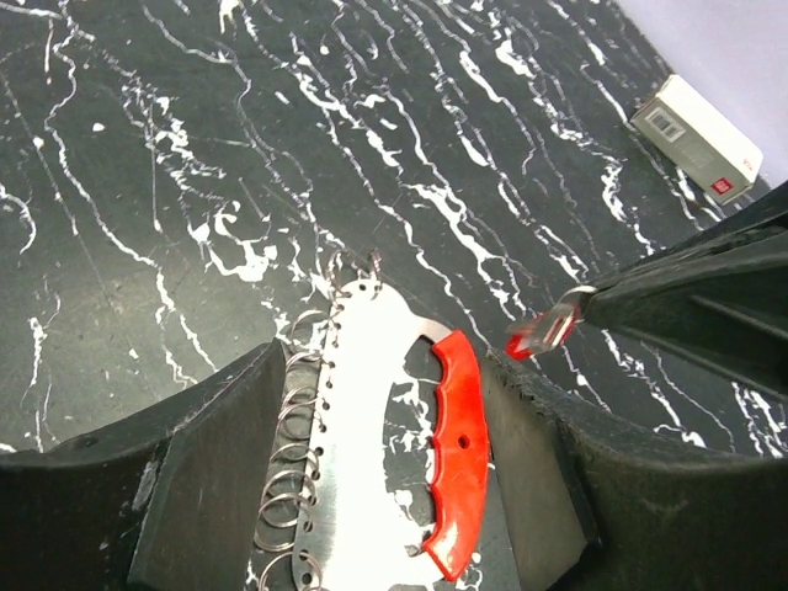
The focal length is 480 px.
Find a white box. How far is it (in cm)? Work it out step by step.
Pixel: (697, 131)
Endpoints: (653, 98), (750, 186)
Apparent size = √((750 − 653)² + (186 − 98)²) = 131 px
Real size ≈ 11.4 cm
Depth = focal length × real size ÷ apparent size = 480 × 11.4 ÷ 131 = 41.8 cm
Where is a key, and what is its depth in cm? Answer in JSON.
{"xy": [546, 330], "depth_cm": 20.3}
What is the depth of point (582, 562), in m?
0.074
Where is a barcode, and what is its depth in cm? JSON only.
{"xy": [665, 122], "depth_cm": 42.0}
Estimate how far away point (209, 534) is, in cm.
9.0
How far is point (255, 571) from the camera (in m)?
0.183
